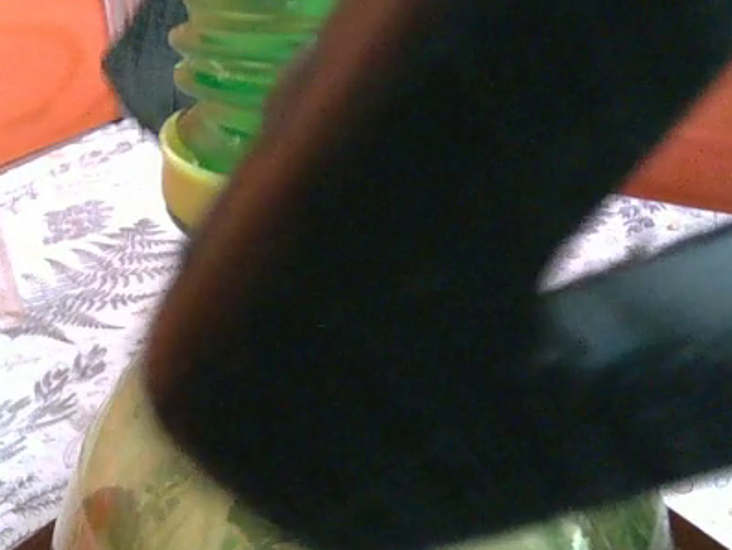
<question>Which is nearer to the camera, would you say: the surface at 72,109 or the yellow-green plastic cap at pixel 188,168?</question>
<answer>the yellow-green plastic cap at pixel 188,168</answer>
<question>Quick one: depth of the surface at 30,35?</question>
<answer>approx. 25.6 in</answer>
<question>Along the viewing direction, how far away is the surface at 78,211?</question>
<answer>approx. 21.0 in</answer>
